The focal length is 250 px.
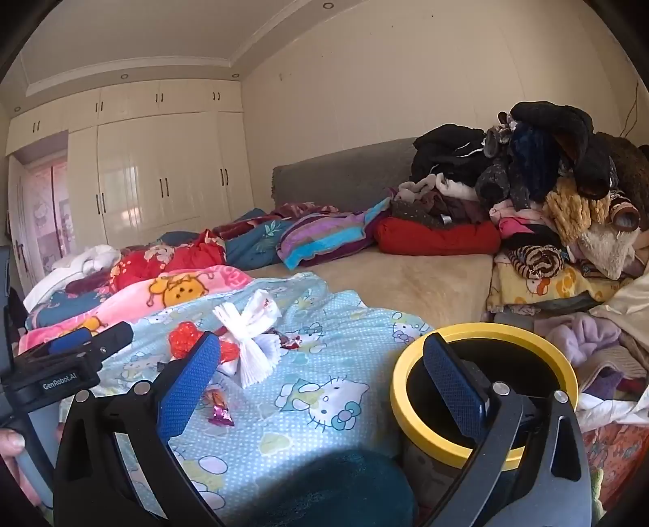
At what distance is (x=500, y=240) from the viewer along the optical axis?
0.789 meters

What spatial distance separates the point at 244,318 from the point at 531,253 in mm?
873

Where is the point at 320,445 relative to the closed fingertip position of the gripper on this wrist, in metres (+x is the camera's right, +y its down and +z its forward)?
(-0.004, 0.179, 0.114)

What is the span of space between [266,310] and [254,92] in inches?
130.29

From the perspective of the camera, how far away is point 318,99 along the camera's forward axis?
2.024m

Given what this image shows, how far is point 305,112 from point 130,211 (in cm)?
216.2

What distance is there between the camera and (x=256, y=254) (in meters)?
1.078

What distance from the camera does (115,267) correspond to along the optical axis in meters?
0.775

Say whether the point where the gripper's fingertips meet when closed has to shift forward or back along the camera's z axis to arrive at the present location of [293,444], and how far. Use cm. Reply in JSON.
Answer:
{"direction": "forward", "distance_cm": 10.9}

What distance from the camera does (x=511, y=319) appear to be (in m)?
0.676

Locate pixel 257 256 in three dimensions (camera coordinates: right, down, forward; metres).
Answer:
(-0.287, -0.045, 1.078)

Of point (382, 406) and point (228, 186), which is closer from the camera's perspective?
point (382, 406)

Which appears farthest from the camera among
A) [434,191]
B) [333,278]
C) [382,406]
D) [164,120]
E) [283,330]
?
[164,120]

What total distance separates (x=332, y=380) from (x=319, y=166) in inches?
78.18

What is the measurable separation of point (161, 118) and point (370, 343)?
3.216 meters

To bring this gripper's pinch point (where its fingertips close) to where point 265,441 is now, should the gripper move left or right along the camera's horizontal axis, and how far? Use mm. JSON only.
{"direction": "left", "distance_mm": 69}

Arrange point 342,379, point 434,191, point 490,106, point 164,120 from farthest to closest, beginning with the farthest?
point 164,120
point 490,106
point 434,191
point 342,379

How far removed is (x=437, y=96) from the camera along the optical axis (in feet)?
4.357

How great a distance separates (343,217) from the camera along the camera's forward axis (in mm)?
1106

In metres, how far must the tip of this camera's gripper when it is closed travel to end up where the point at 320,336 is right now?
0.342

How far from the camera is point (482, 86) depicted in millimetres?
1076

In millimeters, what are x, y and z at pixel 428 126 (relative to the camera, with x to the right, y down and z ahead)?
(760, -1008, 1472)

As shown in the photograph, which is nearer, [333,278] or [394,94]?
[333,278]

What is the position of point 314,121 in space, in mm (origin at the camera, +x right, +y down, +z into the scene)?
(-83, -1421, 2152)

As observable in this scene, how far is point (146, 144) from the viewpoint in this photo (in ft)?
6.728

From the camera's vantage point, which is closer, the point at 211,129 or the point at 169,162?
the point at 169,162

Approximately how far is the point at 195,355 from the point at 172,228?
2.959 meters
